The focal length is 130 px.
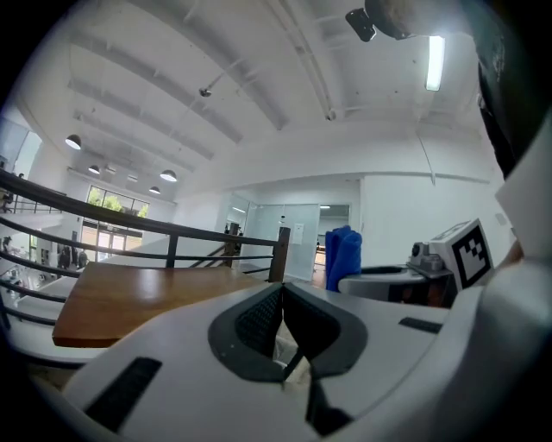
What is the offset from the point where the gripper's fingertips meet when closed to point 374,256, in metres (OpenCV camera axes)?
(1.198, 0.397, 1.274)

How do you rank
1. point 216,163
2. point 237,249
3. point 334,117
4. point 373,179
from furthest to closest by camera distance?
point 237,249
point 216,163
point 334,117
point 373,179

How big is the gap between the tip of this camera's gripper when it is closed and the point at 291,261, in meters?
4.054

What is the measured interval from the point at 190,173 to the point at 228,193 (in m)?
2.704

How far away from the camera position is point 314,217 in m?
3.923

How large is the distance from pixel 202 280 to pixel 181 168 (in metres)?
5.640

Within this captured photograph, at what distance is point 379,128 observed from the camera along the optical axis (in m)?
1.540

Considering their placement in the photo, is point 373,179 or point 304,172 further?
point 304,172

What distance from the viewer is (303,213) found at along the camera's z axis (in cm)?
413.2

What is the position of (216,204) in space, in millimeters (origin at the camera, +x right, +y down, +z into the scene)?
(-1725, -471, 3469)

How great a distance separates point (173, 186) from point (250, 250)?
476.4cm

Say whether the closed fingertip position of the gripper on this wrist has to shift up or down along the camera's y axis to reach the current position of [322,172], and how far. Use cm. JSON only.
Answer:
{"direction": "up", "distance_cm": 82.4}

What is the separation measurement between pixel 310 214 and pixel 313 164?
6.978 ft

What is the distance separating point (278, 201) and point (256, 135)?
2.250 m

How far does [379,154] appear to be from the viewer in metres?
1.500

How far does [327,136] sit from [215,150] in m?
3.545

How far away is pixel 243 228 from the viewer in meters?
4.653

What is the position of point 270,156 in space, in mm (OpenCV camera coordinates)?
(-165, -1379, 2634)

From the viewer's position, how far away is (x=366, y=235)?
148.5cm

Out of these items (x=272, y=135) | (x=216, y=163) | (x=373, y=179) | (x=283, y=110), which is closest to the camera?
(x=373, y=179)

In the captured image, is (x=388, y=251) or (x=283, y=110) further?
(x=283, y=110)

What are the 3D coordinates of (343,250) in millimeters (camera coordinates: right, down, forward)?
(71, 32, 131)

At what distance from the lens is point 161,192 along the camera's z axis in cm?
470.8

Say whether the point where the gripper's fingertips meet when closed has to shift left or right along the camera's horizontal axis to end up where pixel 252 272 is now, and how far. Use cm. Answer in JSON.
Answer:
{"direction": "left", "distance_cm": 32.4}

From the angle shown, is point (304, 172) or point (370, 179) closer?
point (370, 179)

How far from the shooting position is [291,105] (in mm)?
2103

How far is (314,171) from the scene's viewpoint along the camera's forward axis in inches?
79.29
